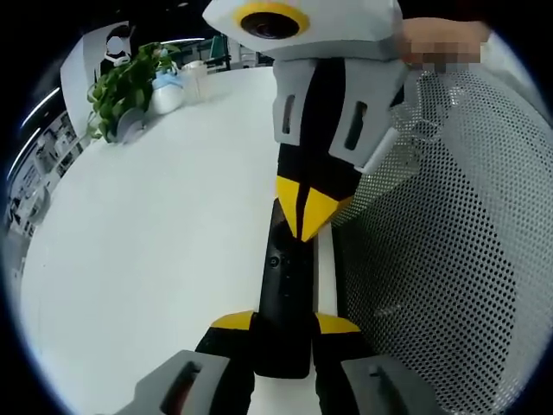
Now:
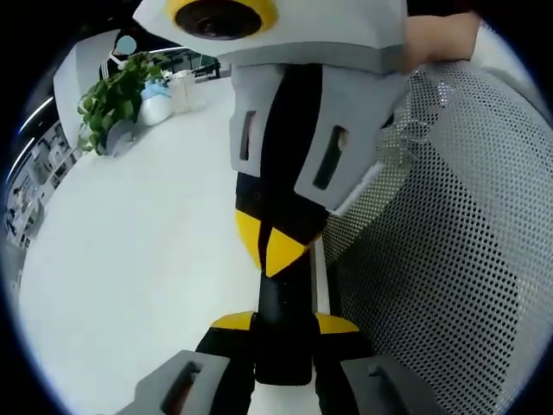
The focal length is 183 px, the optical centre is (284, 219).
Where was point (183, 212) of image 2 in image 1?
[196, 195]
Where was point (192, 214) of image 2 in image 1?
[205, 198]
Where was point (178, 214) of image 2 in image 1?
[191, 198]
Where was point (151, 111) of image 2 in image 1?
[163, 100]
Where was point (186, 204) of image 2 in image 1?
[199, 188]
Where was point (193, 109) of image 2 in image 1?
[205, 99]
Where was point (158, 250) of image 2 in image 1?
[170, 232]
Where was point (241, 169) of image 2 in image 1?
moved
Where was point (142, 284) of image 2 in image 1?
[152, 265]
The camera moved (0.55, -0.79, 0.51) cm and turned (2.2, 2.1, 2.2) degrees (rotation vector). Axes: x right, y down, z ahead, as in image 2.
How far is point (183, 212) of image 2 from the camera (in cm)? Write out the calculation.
Match in image 1: (196, 195)
Lens distortion: too large to triangulate
Depth by eye: about 18.6 cm
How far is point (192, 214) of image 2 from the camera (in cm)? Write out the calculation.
Match in image 1: (205, 198)
Lens distortion: too large to triangulate
Depth by eye: about 18.4 cm
